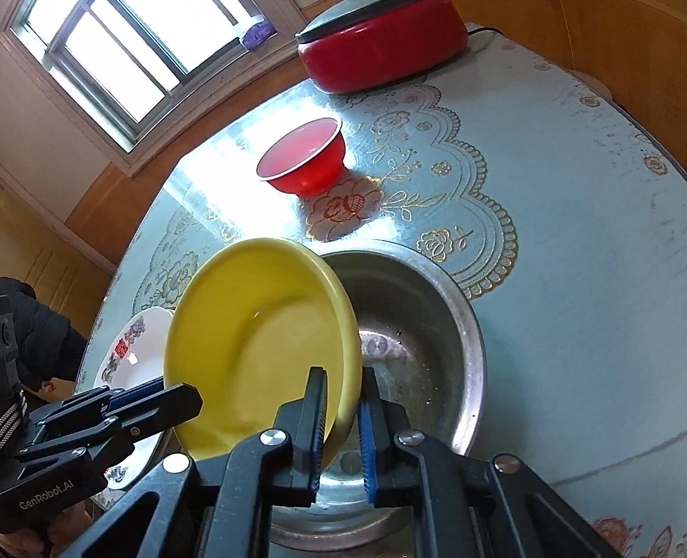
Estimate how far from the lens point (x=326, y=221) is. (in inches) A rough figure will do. Its depth is about 13 inches.
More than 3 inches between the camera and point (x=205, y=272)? yes
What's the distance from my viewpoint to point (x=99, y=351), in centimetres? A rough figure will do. About 47 centimetres.
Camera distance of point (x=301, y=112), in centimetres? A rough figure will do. It's roughly 58 centimetres from the lens.
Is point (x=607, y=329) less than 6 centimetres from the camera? no
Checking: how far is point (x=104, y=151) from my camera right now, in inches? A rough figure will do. Roughly 57 inches.
